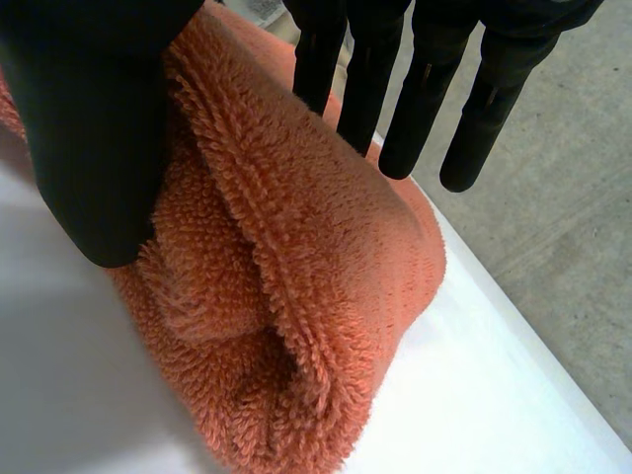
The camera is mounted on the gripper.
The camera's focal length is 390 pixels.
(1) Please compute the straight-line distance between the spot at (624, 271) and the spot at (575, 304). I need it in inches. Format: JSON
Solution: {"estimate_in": 2.9}
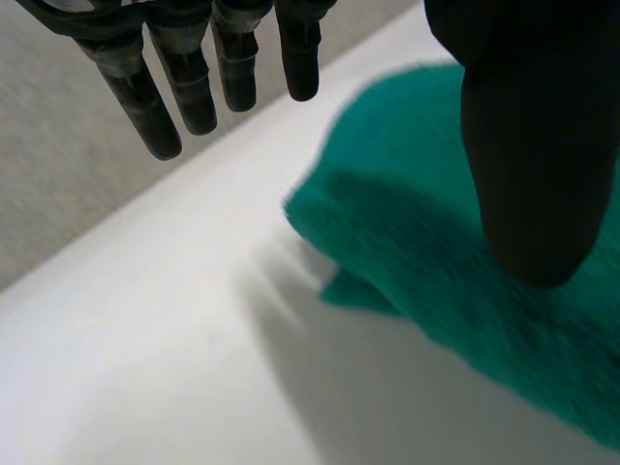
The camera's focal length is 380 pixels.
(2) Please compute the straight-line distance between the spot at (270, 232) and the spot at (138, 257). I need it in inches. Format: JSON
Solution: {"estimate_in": 7.4}
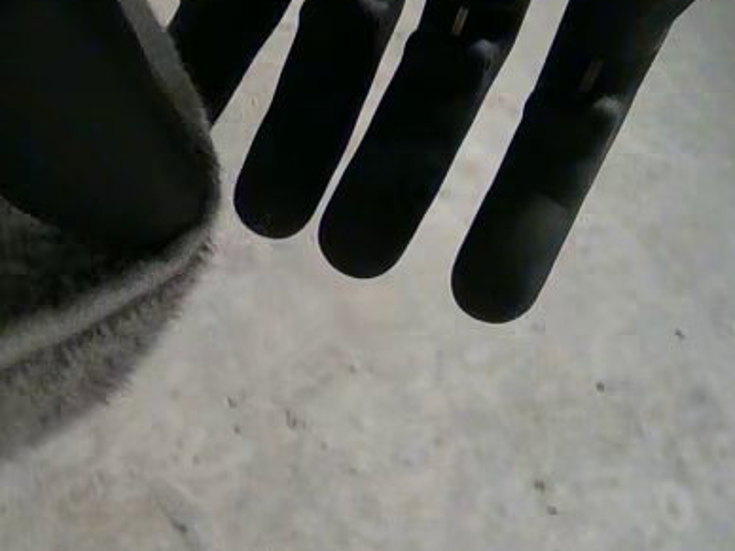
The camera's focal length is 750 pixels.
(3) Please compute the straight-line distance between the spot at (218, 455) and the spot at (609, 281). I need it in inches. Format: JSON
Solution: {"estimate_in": 17.9}
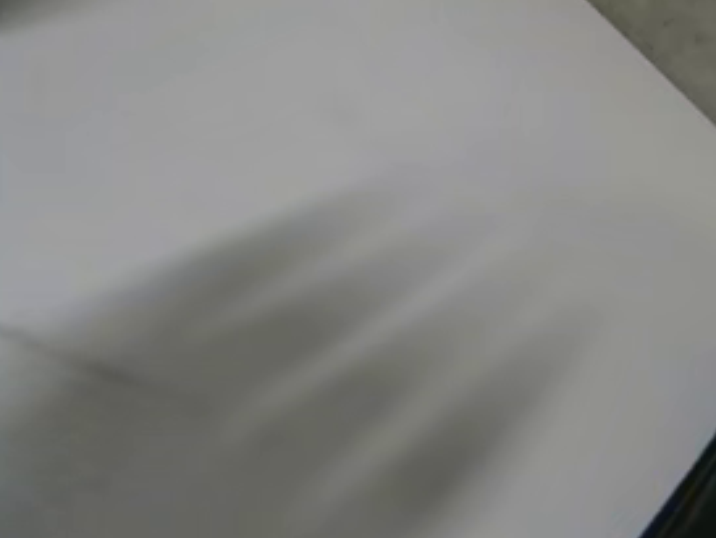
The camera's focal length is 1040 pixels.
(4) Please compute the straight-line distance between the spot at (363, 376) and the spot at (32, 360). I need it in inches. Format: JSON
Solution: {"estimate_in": 3.5}
